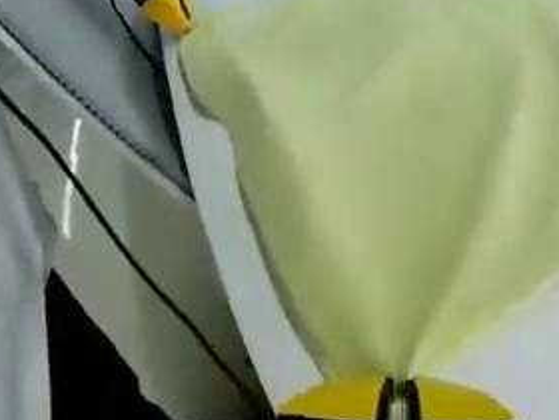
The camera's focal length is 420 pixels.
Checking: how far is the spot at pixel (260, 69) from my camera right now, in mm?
Somewhere near 273 millimetres.
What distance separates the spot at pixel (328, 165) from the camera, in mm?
Estimated at 191 millimetres.
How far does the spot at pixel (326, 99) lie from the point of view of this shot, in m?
Estimated at 0.231 metres.
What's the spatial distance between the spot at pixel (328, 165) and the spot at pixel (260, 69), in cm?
Looks like 11.5 centimetres.
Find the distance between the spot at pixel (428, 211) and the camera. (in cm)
That's 15.9 centimetres.
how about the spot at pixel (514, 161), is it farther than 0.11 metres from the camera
yep
